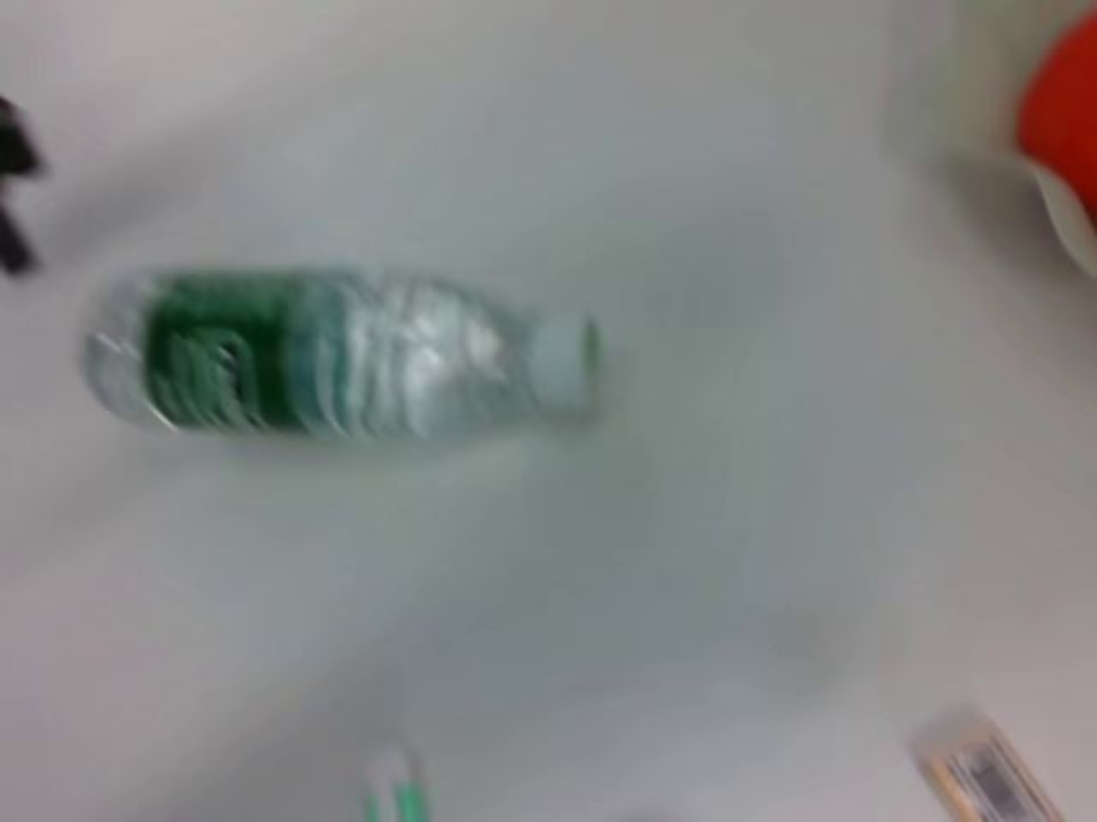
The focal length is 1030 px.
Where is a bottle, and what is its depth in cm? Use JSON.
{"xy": [341, 355], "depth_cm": 34.6}
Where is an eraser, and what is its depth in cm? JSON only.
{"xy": [986, 780], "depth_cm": 28.6}
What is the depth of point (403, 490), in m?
0.372
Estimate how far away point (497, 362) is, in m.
0.348
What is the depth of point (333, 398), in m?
0.349
